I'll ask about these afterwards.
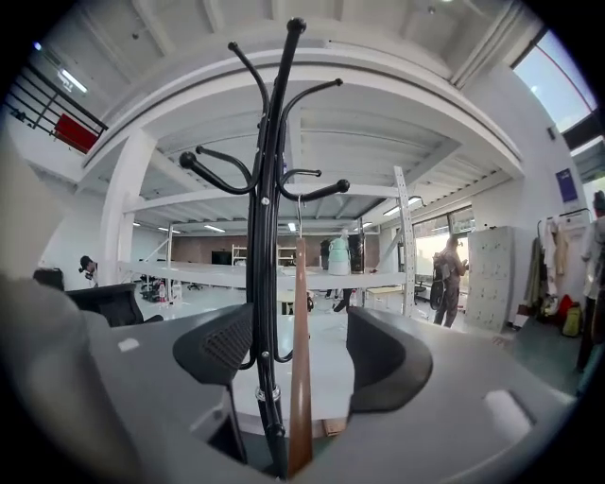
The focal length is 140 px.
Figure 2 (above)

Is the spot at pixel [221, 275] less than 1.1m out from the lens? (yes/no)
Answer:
yes
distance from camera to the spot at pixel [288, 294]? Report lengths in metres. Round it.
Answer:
Approximately 2.7m.
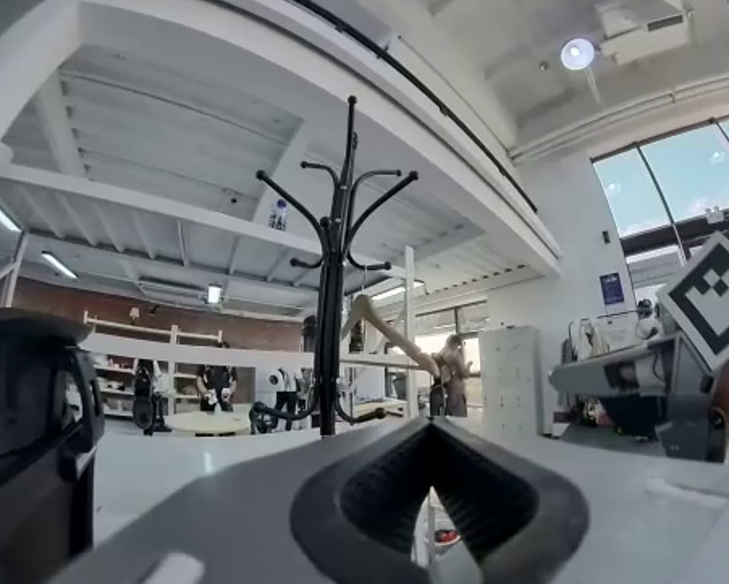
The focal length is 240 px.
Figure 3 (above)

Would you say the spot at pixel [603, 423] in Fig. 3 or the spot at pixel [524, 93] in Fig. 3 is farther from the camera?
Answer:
I think the spot at pixel [524, 93] in Fig. 3.
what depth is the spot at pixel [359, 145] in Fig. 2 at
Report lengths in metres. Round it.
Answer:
1.5m, roughly.
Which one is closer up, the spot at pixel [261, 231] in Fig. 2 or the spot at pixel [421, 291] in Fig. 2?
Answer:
The spot at pixel [261, 231] in Fig. 2, it seems.
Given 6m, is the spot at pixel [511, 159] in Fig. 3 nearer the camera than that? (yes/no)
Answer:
yes
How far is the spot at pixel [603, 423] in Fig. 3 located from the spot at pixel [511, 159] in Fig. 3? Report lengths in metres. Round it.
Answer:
Looks like 4.5m.
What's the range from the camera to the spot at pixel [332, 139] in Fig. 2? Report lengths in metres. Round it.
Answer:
Roughly 1.5m.
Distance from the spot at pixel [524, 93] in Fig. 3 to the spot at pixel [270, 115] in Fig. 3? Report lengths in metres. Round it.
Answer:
It comes to 4.4m.
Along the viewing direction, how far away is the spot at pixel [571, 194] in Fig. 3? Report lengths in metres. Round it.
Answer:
The spot at pixel [571, 194] in Fig. 3 sits about 2.9m away.
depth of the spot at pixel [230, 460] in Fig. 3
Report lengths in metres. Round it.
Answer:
About 0.8m from the camera.
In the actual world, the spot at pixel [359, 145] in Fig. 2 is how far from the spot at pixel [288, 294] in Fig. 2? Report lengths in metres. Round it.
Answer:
roughly 2.8m
